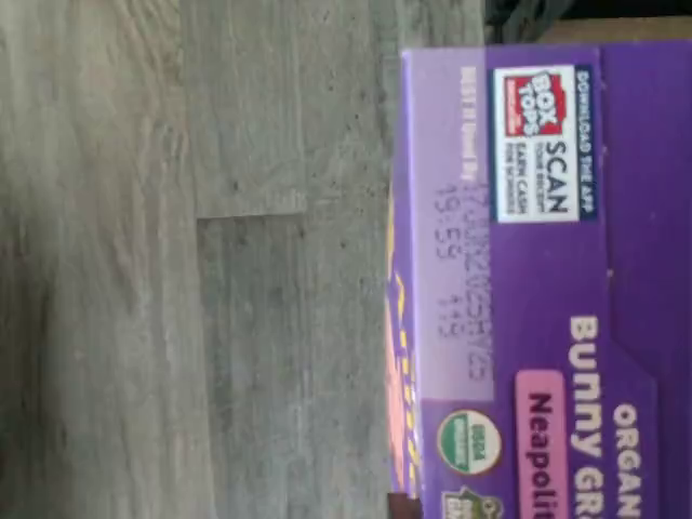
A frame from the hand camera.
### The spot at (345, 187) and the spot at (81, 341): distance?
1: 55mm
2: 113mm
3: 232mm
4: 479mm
3

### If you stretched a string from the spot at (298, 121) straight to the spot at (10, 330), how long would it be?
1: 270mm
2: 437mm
1

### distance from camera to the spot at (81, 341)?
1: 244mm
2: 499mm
2

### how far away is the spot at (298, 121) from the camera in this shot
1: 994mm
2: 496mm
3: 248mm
2

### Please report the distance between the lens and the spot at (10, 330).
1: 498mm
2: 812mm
1

